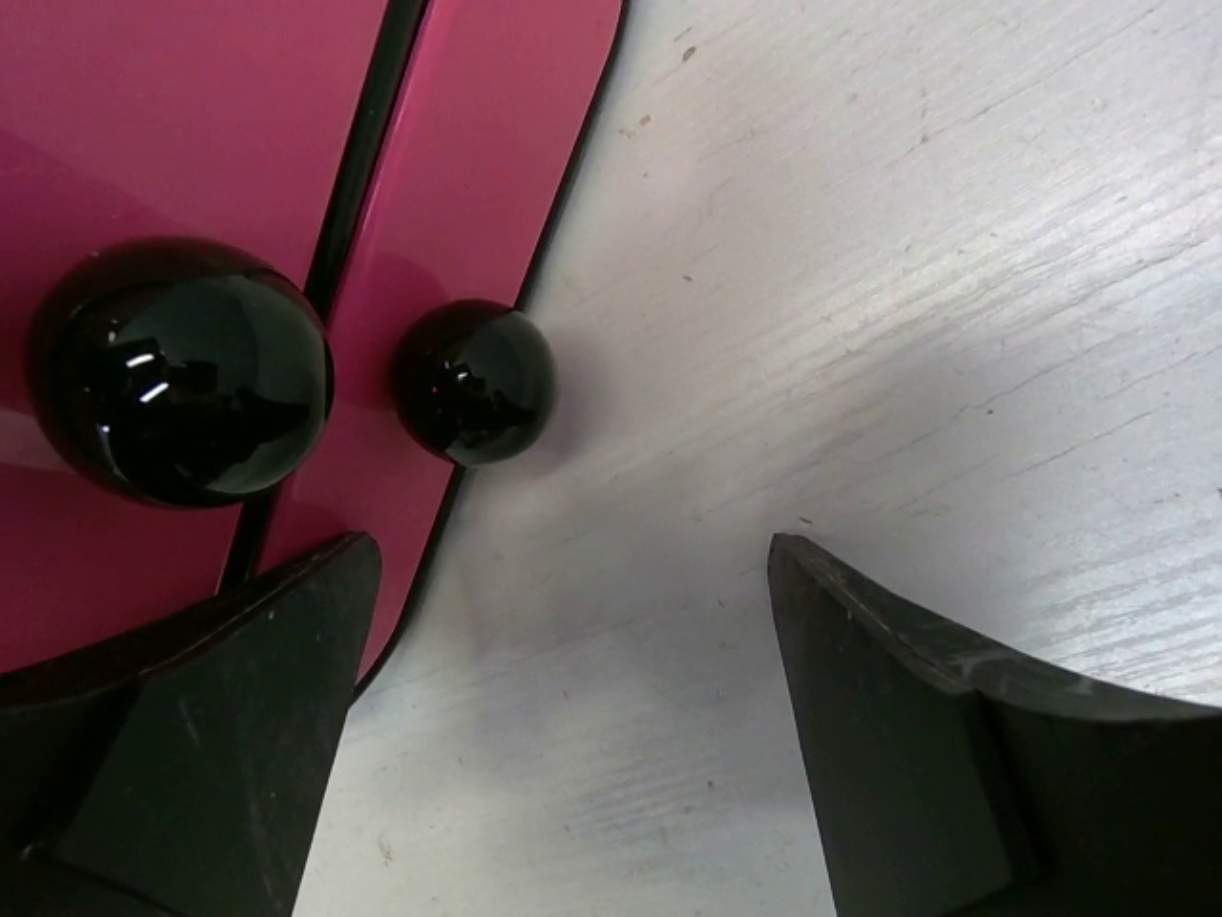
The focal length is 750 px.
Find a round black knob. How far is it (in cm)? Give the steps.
Position in the image: (180, 362)
Opposite edges: (179, 241), (179, 505)
Apparent size = 505 − 241 = 264 px
True size ≈ 2.9 cm
Depth = focal length × true size / apparent size = 750 × 2.9 / 264 = 8.2 cm
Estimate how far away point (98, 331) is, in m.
0.075
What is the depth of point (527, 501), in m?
0.175
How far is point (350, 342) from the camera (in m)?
0.126
